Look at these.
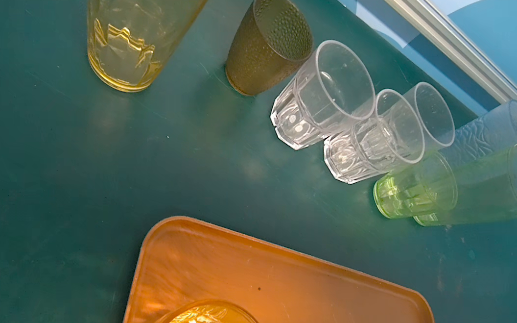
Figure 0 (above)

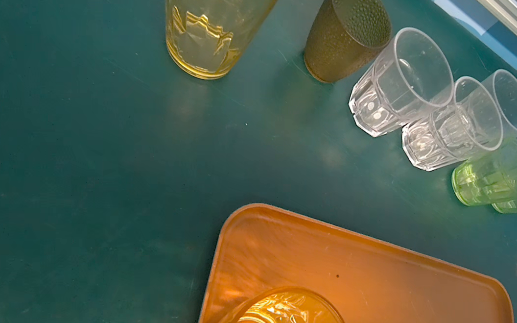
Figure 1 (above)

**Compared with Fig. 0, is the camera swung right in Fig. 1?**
no

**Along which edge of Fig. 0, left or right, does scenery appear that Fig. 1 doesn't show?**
right

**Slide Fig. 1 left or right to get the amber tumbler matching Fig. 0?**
left

